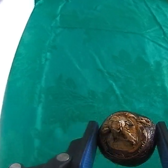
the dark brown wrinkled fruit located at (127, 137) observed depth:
3.7 inches
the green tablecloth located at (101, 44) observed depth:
11.2 inches
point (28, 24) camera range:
12.4 inches
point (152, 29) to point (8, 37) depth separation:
4.1 inches
